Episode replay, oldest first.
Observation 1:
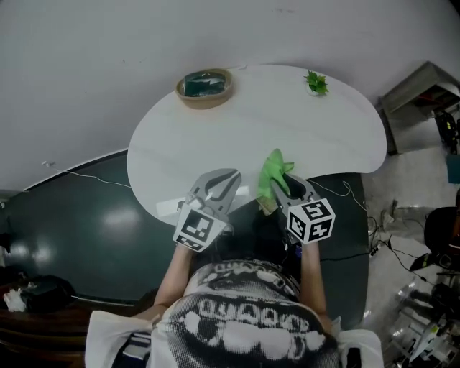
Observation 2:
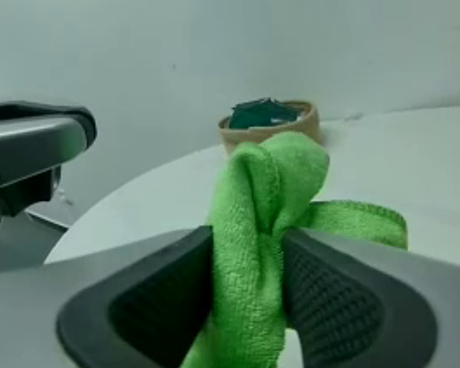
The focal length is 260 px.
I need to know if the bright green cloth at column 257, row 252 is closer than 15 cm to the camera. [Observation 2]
Yep
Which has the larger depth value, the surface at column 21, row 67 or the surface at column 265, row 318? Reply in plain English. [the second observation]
Probably the surface at column 21, row 67.
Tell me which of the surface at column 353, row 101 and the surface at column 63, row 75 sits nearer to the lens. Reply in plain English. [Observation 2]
It looks like the surface at column 353, row 101 is nearer.
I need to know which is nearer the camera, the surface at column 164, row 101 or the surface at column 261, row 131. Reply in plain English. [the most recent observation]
It's the surface at column 261, row 131.
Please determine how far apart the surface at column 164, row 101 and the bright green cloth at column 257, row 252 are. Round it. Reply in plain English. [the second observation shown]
Looks like 75 cm.
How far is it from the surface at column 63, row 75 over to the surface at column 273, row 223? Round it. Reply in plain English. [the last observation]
It comes to 118 cm.
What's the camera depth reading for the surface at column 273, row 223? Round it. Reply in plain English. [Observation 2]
Depth: 12 cm.
